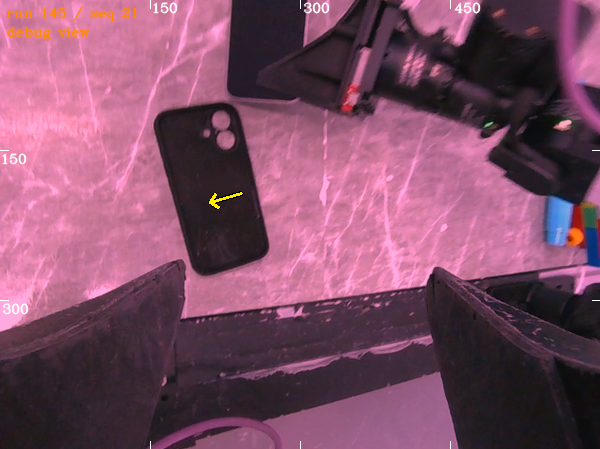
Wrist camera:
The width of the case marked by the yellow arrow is 7.7 cm.
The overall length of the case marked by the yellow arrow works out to 15.2 cm.
